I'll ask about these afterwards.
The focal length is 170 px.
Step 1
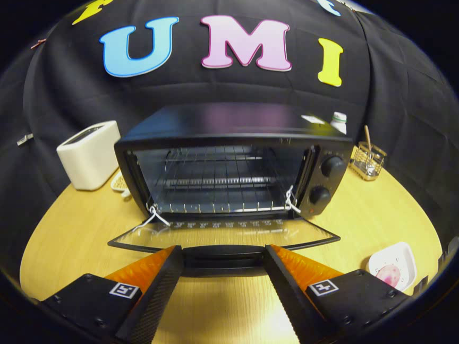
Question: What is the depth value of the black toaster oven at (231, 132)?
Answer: 19.4 centimetres

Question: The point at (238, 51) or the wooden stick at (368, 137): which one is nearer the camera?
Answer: The wooden stick at (368, 137)

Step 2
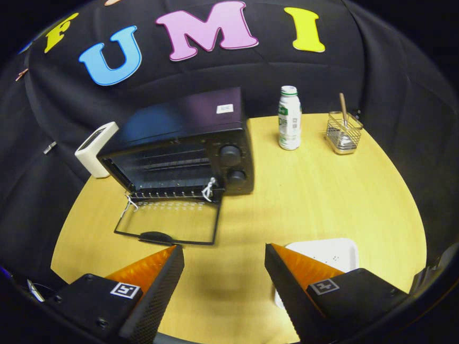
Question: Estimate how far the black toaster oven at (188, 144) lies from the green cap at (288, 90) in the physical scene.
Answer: 28.6 centimetres

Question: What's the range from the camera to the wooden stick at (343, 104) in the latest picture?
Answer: 39.0 centimetres

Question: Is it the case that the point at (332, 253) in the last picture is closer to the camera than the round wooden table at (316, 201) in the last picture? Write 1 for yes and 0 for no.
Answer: 1

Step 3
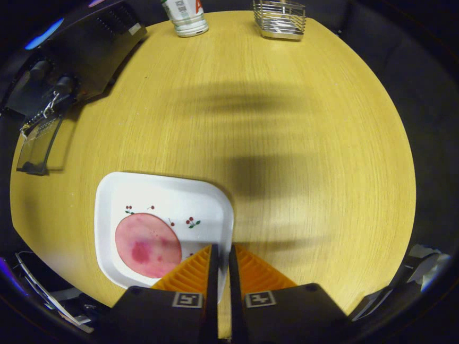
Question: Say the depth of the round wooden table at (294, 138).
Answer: 15.9 centimetres

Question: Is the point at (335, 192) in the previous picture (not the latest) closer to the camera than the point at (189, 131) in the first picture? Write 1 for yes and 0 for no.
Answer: 0

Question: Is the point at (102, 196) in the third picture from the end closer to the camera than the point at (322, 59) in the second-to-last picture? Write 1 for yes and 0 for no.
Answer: 1

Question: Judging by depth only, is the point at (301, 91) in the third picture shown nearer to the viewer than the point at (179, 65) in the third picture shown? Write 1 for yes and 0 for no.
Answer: 1

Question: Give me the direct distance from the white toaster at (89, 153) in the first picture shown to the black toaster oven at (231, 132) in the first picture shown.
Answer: 37.9 centimetres

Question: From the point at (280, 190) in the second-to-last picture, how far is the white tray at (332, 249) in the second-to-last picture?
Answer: 19.3 centimetres

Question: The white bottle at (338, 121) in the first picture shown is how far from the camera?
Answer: 36.9 centimetres

